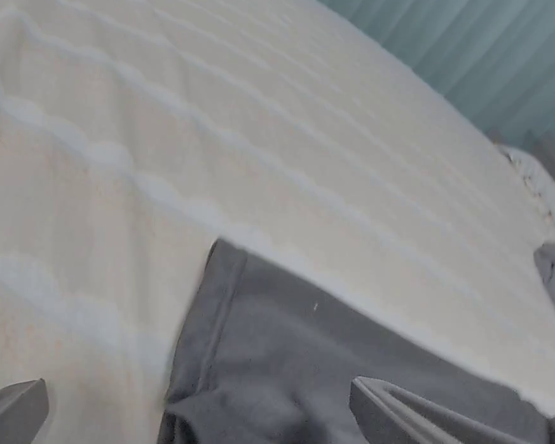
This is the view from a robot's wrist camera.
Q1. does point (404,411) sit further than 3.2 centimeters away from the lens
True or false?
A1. True

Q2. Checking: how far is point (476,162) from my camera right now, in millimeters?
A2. The depth is 772 millimeters.

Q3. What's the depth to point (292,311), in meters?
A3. 0.161 meters.

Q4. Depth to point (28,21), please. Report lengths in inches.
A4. Approximately 6.8 inches.

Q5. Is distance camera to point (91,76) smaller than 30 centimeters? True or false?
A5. True

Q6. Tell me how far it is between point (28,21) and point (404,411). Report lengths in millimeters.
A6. Estimated: 299 millimeters.

